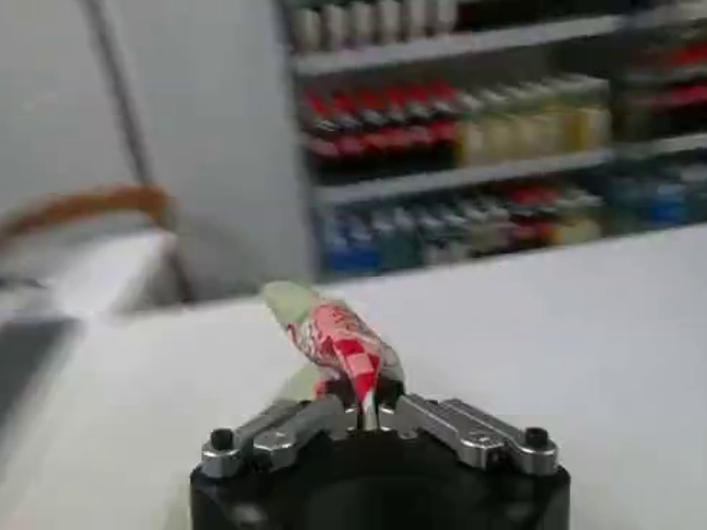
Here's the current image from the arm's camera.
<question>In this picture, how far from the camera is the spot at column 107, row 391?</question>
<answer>Its depth is about 0.60 meters.</answer>
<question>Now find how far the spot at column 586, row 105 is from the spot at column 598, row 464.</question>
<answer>Roughly 1.24 meters.</answer>
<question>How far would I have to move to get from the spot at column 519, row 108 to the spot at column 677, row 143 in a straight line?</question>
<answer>I'd say 0.45 meters.</answer>
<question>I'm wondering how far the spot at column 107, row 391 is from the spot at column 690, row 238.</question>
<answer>Looks like 0.85 meters.</answer>
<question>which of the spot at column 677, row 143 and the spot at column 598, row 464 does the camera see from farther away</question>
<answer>It's the spot at column 677, row 143.</answer>
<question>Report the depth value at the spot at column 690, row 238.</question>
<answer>Approximately 0.72 meters.</answer>
